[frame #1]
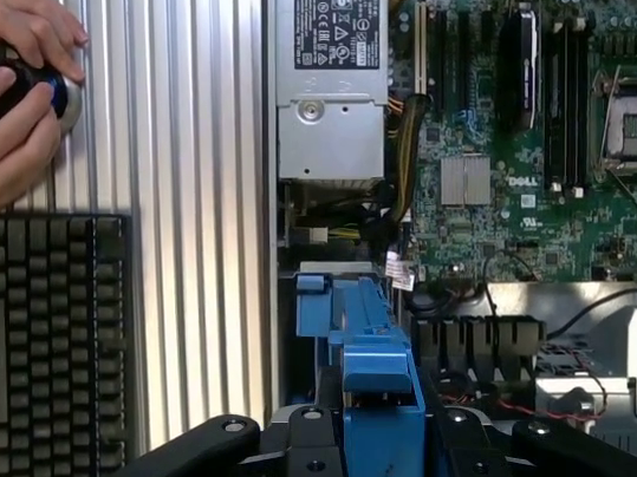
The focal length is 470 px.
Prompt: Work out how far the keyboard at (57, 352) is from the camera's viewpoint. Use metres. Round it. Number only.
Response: 0.43

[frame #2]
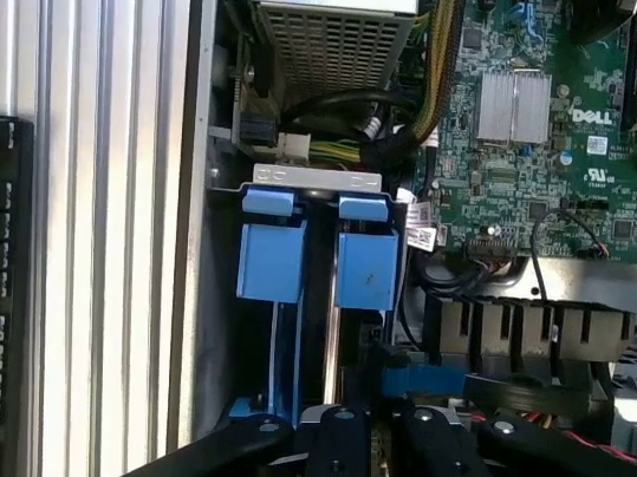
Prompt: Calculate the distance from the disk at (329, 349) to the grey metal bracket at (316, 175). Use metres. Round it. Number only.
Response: 0.06

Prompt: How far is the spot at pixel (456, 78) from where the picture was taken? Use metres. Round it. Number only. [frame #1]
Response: 0.42

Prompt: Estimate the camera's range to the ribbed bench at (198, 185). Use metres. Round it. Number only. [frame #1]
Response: 0.46

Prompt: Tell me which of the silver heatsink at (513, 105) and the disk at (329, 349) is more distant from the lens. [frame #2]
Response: silver heatsink

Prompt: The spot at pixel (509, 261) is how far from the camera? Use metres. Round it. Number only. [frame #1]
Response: 0.42

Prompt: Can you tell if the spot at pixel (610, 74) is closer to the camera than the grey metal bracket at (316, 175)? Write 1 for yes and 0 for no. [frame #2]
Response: 0

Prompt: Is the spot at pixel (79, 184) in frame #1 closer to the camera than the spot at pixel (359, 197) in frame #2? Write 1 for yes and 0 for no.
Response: 0

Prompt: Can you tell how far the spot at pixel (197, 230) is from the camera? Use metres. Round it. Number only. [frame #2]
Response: 0.15

